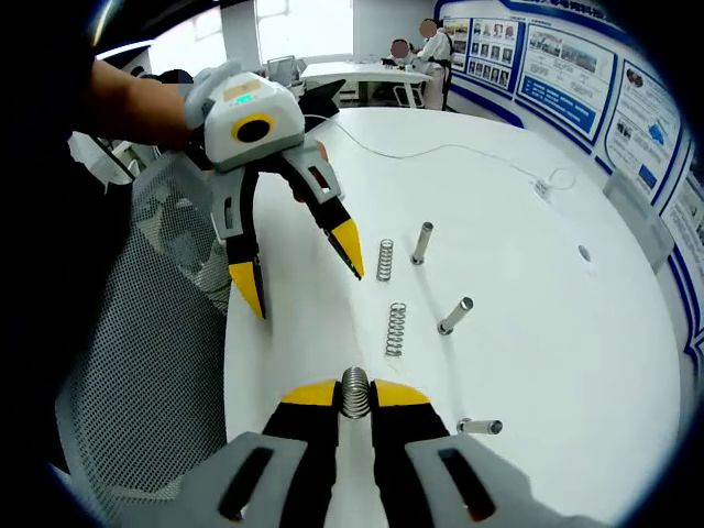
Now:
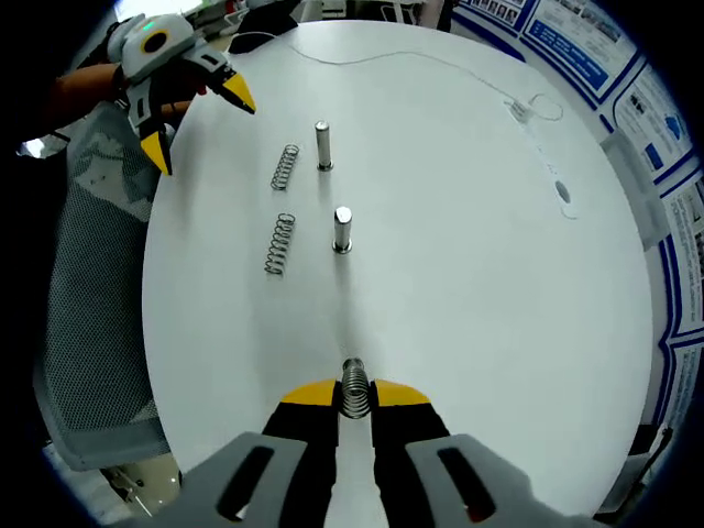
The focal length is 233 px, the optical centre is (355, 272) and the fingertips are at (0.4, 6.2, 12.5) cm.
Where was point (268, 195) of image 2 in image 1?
[375, 286]
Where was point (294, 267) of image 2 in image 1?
[411, 349]
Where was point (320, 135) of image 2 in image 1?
[424, 234]
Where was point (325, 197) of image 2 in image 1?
[424, 288]
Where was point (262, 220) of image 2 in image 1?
[371, 310]
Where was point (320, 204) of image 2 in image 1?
[423, 294]
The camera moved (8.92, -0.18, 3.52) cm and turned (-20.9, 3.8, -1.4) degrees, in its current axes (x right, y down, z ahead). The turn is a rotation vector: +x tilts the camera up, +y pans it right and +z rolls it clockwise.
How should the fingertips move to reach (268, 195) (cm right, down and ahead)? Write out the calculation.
Same point in image 1: (375, 286)
Lens distortion: too large to triangulate
Estimated depth ~ 20.7 cm
Right of the camera ~ -8.5 cm
Down from the camera ~ -7.6 cm
From the fingertips = (right, down, depth) - fingertips = (-8.5, -7.6, 20.7) - (0.4, 6.2, 12.5) = (-8.9, -13.8, 8.2) cm
If I closed now, would that point be between the fingertips? no
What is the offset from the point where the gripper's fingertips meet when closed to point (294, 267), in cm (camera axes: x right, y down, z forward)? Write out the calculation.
Same point in image 1: (411, 349)
Lens distortion: small
Without the rotation = (411, 349) rotated by (20.9, -3.8, 1.4) degrees = (392, 262)
Shift in x = 392 - 294 = 98 px
Pixels from centre = 392 - 355 = 37 px
Depth = (focal length * move right - pixels from centre * move ahead) / shift = (233 * 8.92 - 37 * 3.52) / 98 = (2078.36 - 130.24) / 98 = 1948.12 / 98 = 19.9 cm
Right of the camera = (x - centre x) * depth / focal length = (294 - 355) * 19.9 / 233 = -5.2 cm
Down from the camera = (y - centre y) * depth / focal length = (267 - 272) * 19.9 / 233 = -0.4 cm
From the fingertips = (right, down, depth) - fingertips = (-5.2, -0.4, 19.9) - (0.4, 6.2, 12.5) = (-5.6, -6.6, 7.4) cm
If I closed now, would that point be between the fingertips? no
